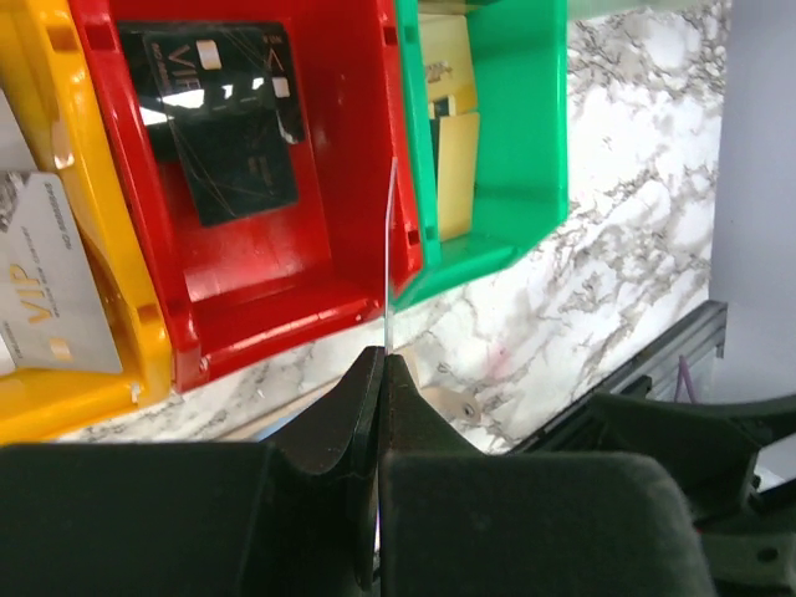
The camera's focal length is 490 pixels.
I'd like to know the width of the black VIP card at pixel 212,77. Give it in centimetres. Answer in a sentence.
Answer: The breadth of the black VIP card at pixel 212,77 is about 5.2 centimetres.
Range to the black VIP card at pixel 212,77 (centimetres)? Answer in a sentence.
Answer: In camera coordinates, the black VIP card at pixel 212,77 has a depth of 22.2 centimetres.
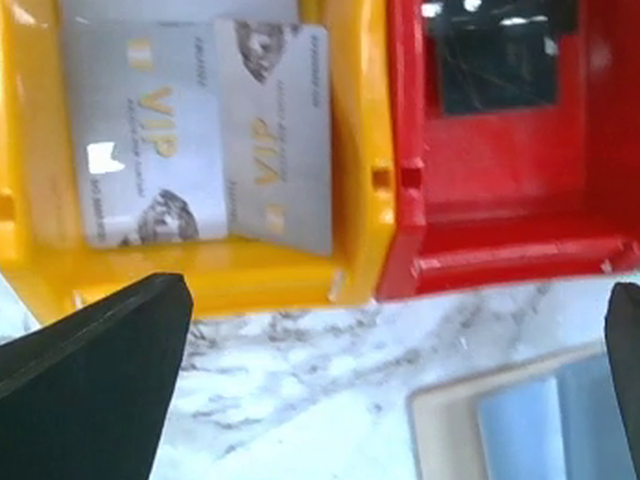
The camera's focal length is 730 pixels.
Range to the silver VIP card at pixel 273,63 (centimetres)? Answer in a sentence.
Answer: In camera coordinates, the silver VIP card at pixel 273,63 has a depth of 26.3 centimetres.
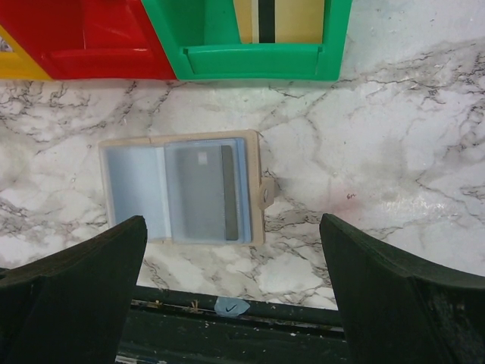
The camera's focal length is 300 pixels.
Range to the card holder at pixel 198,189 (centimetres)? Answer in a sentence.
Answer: In camera coordinates, the card holder at pixel 198,189 has a depth of 26.8 centimetres.
